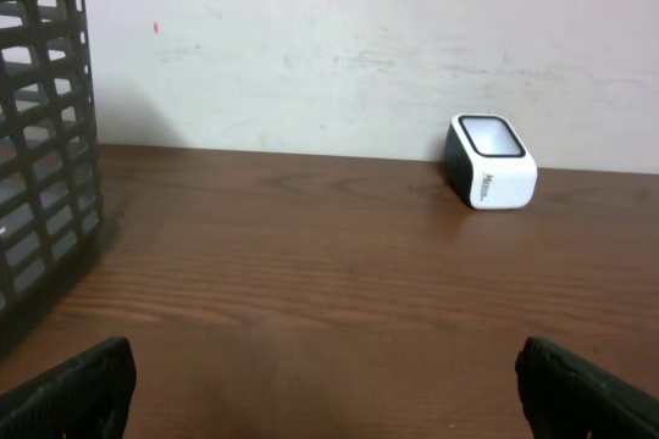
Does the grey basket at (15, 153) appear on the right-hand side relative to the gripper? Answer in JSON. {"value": false}
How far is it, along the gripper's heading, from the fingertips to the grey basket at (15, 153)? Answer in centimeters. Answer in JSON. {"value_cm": 17.1}
